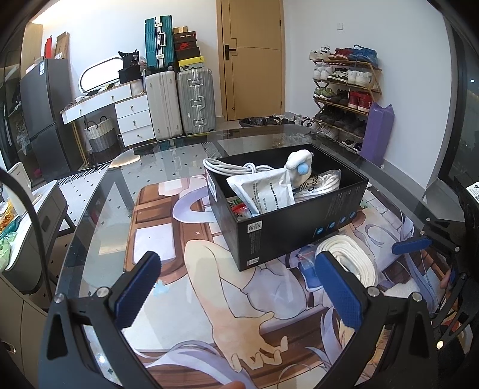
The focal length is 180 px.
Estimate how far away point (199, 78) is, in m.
1.45
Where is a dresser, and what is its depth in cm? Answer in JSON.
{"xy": [126, 111], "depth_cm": 140.0}
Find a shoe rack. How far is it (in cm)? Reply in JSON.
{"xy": [344, 99], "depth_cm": 125.0}
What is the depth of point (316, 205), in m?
0.17
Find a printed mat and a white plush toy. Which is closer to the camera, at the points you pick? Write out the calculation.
Printed mat: at (192, 269), depth ≈ 18.6 cm
White plush toy: at (299, 163), depth ≈ 21.0 cm
Compare the depths: 18.6 < 21.0
Answer: printed mat
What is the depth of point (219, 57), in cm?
174.5
